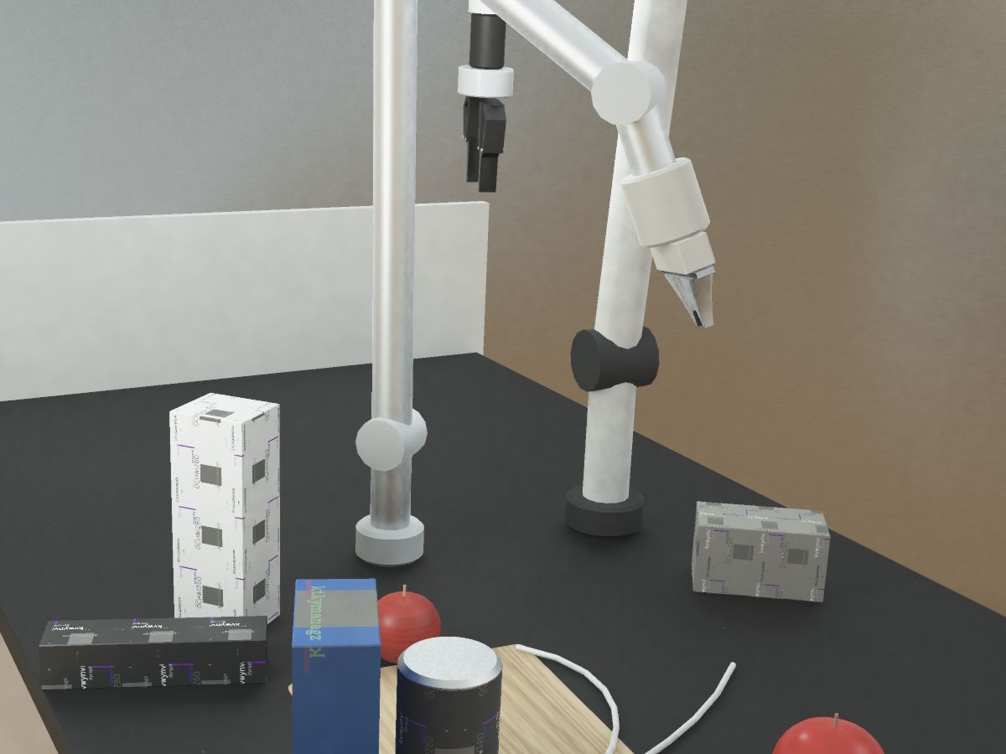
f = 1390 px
How far back from the lens is pixel (173, 474)?
[A] 1.21 meters
[B] 0.59 meters
[A] 1.21 meters
Let me know the depth of the box at (153, 652).
[A] 0.58 meters
[B] 0.30 meters
[C] 2.20 meters
[D] 1.13 meters
[D] 1.13 meters
I'm trying to figure out if pixel (111, 379) or pixel (745, 559) is closer to the camera. Which?
[A] pixel (111, 379)
[B] pixel (745, 559)
[B] pixel (745, 559)
Judging from the image, how far is pixel (290, 462) from the box at (153, 652)?
[A] 0.37 meters
[B] 0.57 meters
[B] 0.57 meters
What's the distance between pixel (171, 648) and pixel (745, 559)?
[A] 0.30 meters
[B] 0.09 meters
[C] 0.16 meters
[D] 0.56 meters
[D] 0.56 meters
